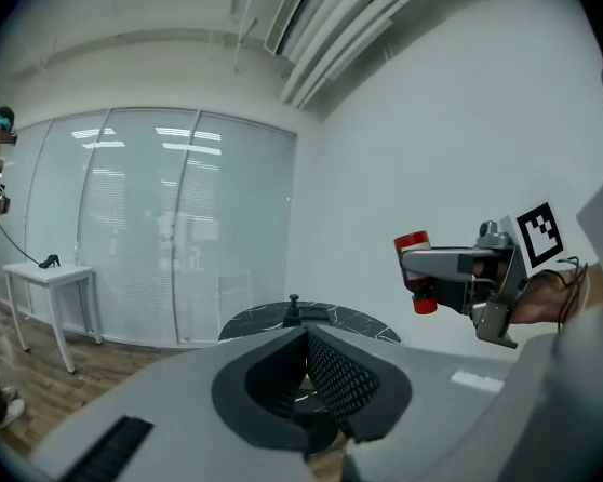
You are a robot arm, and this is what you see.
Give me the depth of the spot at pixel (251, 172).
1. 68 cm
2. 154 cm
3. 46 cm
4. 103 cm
2.
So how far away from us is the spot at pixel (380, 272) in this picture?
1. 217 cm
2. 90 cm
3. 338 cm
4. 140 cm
2.
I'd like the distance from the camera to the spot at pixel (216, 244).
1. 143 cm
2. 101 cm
1.
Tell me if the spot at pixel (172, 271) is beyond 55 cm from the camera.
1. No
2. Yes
2.
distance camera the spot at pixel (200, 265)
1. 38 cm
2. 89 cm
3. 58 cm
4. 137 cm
4.
